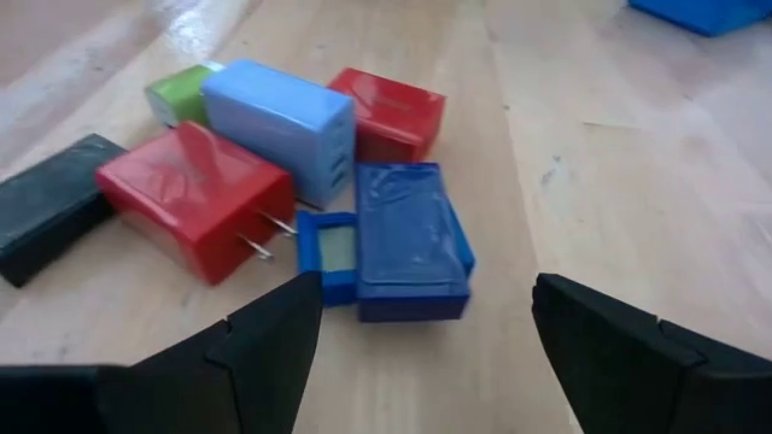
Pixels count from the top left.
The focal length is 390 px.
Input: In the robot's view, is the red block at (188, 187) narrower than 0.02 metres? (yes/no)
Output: no
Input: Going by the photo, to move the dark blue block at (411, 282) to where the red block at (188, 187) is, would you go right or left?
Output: left
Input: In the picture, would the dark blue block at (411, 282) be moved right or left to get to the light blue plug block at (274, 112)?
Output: left
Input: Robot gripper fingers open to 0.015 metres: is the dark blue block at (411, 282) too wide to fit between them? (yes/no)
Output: yes
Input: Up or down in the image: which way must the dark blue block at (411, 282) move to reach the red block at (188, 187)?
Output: up
